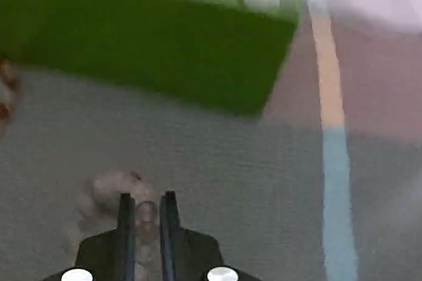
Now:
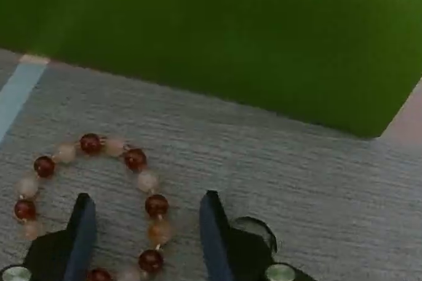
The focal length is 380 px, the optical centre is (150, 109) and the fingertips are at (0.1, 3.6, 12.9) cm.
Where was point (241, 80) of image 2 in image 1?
[146, 78]
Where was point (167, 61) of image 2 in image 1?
[91, 66]
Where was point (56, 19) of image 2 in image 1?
[9, 36]
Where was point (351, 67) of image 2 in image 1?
[223, 67]
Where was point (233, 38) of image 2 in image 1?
[137, 50]
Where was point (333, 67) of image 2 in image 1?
[209, 68]
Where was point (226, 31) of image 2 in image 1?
[131, 46]
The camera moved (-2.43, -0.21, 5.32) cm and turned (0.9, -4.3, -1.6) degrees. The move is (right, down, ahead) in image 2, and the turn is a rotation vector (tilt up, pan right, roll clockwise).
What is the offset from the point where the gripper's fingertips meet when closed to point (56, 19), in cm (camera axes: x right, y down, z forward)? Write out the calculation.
Same point in image 1: (9, 36)
Lens distortion: too large to triangulate
Depth ~ 15.4 cm
Right of the camera ~ -3.9 cm
Down from the camera ~ -3.8 cm
Offset = (right, down, depth) - fingertips = (-3.9, -3.8, 15.4) - (0.1, 3.6, 12.9) = (-4.0, -7.4, 2.5) cm
Between the fingers? no
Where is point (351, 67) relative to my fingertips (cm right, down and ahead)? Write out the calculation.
Same point in image 1: (223, 67)
Lens distortion: too large to triangulate
Depth ~ 12.2 cm
Right of the camera ~ 7.2 cm
Down from the camera ~ -1.5 cm
Offset = (right, down, depth) - fingertips = (7.2, -1.5, 12.2) - (0.1, 3.6, 12.9) = (7.1, -5.1, -0.7) cm
Between the fingers? no
